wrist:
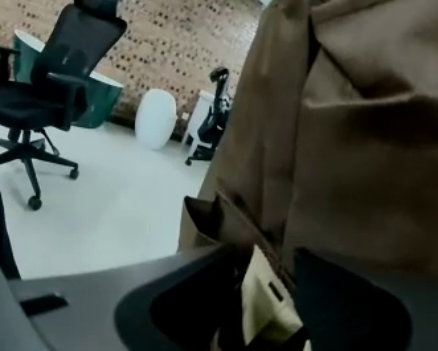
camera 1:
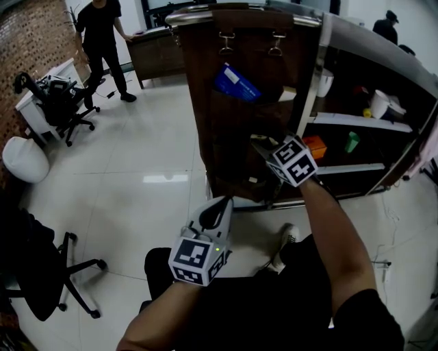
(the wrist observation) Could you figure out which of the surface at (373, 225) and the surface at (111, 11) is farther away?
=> the surface at (111, 11)
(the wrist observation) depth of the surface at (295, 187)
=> about 10.2 cm
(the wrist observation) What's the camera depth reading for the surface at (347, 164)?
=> about 6.3 cm
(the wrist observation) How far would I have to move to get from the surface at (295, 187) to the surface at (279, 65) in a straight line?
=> about 6.8 cm
